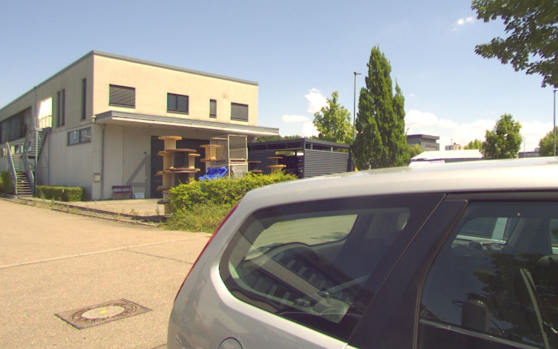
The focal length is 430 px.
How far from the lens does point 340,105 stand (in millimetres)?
34941

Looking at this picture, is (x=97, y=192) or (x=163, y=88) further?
(x=163, y=88)

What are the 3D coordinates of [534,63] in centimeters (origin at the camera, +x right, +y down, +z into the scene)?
(610, -256, 974)

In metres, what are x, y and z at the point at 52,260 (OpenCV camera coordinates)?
(-4.26, 1.57, 8.63)

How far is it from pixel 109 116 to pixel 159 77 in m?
5.83

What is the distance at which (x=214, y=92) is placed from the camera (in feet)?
109

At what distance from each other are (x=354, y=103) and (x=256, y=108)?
30.5 feet

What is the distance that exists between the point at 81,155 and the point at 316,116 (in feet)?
56.4

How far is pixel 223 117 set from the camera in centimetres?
3371

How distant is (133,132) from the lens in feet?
96.7

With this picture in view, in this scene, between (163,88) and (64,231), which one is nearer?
(64,231)

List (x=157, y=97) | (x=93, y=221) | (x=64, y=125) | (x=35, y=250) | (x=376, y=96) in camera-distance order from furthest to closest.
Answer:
1. (x=64, y=125)
2. (x=157, y=97)
3. (x=376, y=96)
4. (x=93, y=221)
5. (x=35, y=250)

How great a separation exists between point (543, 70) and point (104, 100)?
25.4m

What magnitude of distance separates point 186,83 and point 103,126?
654cm

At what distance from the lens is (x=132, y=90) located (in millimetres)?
29544

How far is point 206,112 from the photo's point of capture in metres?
32.8

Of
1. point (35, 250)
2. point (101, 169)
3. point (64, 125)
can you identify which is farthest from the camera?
point (64, 125)

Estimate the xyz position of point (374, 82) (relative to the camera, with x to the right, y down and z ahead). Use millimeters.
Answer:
(6052, -5648, 26735)

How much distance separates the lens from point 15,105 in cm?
4804

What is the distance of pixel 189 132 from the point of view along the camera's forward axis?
31357mm

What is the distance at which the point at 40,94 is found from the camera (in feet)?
127

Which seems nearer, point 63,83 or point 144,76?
point 144,76

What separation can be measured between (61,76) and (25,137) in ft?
48.2
